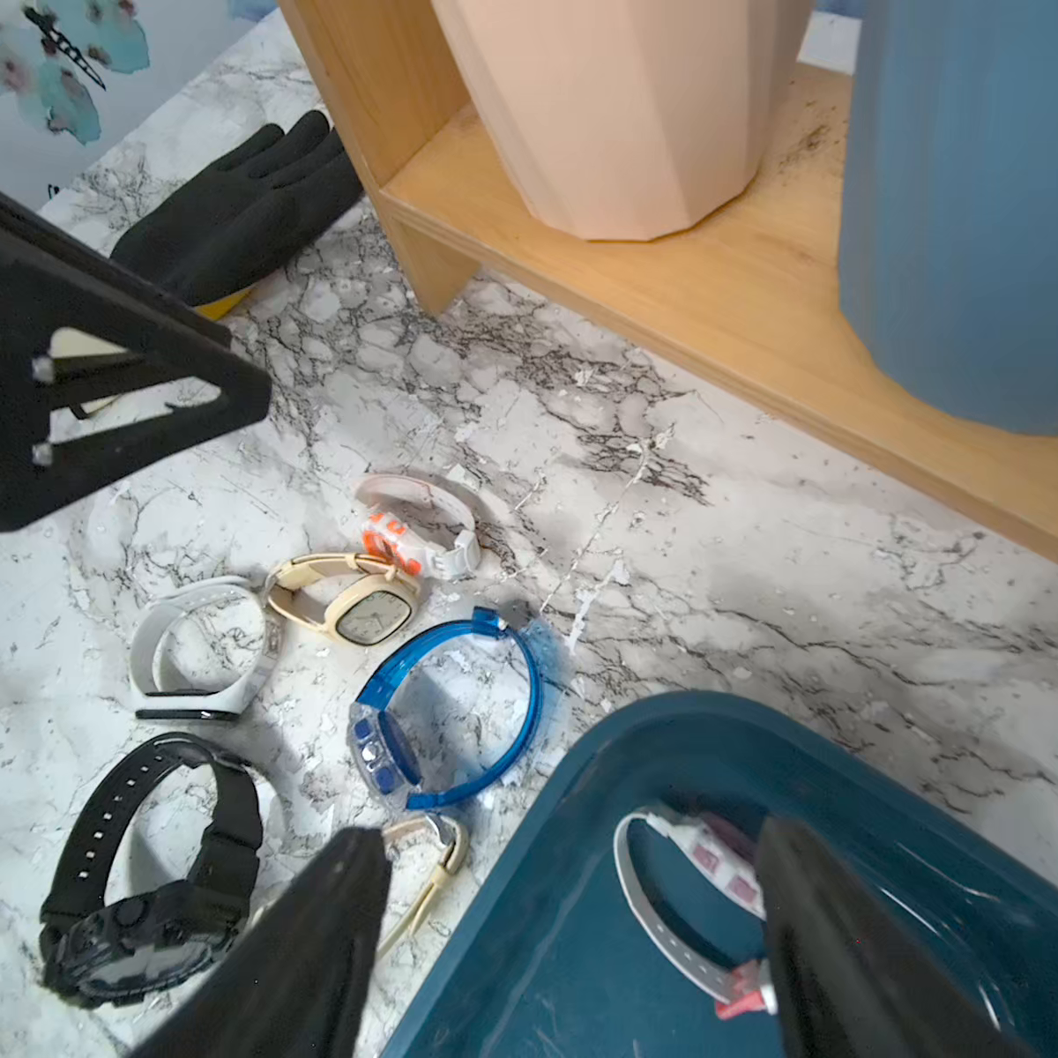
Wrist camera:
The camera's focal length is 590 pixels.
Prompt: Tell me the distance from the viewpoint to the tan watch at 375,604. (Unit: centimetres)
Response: 25.3 centimetres

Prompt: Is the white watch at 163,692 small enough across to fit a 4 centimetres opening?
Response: No

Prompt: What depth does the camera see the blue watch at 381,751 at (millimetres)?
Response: 216 millimetres

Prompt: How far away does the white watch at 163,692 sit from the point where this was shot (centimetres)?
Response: 26.4 centimetres

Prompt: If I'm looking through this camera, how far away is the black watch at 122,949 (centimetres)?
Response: 18.9 centimetres

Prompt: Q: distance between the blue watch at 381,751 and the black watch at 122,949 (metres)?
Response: 0.094 metres

